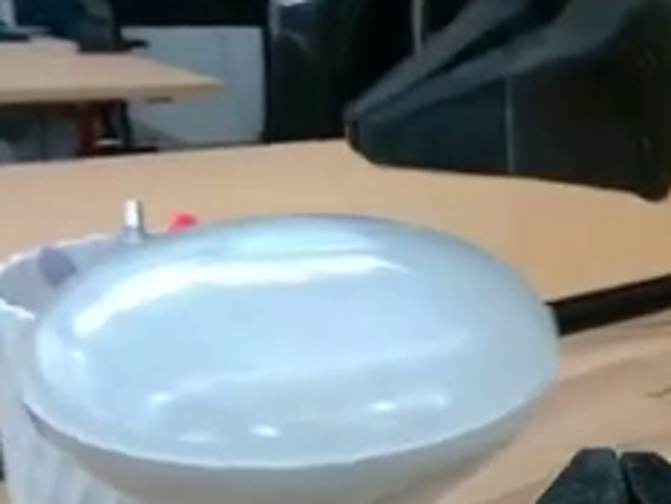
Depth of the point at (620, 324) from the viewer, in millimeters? ~633 millimeters
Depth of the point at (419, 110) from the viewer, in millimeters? ~218 millimeters
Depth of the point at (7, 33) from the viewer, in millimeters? ~3376 millimeters
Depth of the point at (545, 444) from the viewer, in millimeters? ~467 millimeters
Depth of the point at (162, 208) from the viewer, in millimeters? ~995 millimeters
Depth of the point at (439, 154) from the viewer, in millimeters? ~223 millimeters
